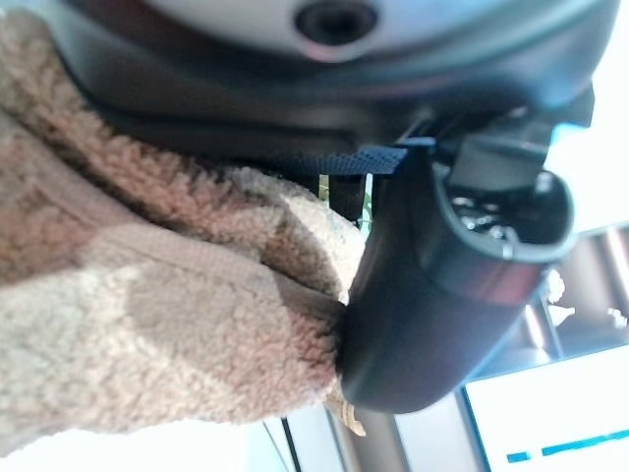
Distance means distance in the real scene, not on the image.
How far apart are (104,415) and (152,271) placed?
0.031m

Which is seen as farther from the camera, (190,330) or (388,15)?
(190,330)

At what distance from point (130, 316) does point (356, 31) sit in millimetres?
66

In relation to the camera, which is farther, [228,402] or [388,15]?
[228,402]

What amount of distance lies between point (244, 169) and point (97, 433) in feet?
0.215

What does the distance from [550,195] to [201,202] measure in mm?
69

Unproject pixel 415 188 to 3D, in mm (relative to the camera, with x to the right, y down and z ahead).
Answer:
(16, -11, 54)

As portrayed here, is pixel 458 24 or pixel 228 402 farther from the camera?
pixel 228 402

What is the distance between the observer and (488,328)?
5.8 centimetres

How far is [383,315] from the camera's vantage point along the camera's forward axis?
2.60 inches

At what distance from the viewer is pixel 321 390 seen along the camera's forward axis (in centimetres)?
8.0

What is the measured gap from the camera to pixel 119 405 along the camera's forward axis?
0.062 meters

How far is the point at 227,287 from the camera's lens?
0.226 ft

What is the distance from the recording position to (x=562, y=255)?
0.157 feet

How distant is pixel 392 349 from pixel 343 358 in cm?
1.6

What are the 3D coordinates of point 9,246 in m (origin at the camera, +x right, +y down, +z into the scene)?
(-0.058, 0.000, 0.053)

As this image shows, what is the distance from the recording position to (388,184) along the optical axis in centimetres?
6.2

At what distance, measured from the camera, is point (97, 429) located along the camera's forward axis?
6.2cm

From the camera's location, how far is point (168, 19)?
39mm

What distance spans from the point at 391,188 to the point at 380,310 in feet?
0.088

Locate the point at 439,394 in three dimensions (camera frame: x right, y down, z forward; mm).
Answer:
(28, 37, 74)
